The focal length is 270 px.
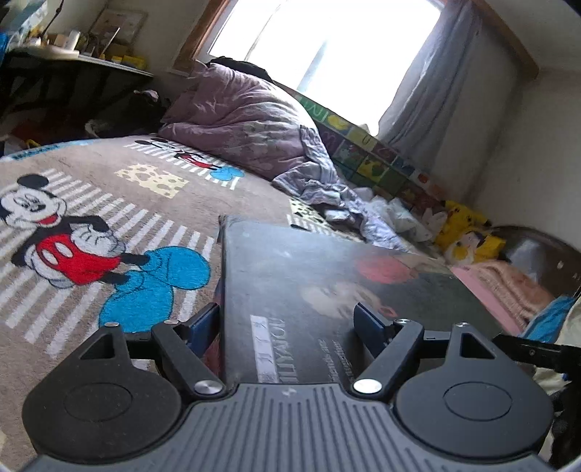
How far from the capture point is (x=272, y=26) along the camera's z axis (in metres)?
1.268

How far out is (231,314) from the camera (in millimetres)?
127

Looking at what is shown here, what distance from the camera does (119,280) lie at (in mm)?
238

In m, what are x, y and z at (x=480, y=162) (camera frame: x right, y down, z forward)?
(1.513, -0.627, 1.671)

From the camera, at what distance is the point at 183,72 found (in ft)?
4.156

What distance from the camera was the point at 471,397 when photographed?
0.047 m

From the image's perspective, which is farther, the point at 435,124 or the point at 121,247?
the point at 435,124

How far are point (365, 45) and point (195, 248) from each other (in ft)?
5.558

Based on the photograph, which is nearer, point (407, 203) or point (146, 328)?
point (146, 328)

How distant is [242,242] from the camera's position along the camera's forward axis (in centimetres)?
19.2

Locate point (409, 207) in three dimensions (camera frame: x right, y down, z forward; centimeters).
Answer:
(85.0, -24.5, 176.9)

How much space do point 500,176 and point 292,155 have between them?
5.457 feet

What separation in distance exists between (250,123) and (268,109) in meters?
0.120

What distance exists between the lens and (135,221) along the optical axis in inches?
13.44

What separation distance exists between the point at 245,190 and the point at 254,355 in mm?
665

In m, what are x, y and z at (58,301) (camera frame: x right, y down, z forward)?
(-0.200, 0.052, 0.170)

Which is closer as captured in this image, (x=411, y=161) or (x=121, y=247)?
(x=121, y=247)

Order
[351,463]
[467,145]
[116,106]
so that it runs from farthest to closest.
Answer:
1. [467,145]
2. [116,106]
3. [351,463]

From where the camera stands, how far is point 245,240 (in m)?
0.197

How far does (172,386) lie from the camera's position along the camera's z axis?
0.186 ft

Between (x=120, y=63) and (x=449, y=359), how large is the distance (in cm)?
174.5

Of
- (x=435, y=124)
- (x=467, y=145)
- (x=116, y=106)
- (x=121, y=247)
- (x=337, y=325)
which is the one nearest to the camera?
(x=337, y=325)

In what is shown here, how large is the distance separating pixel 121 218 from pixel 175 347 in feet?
1.072
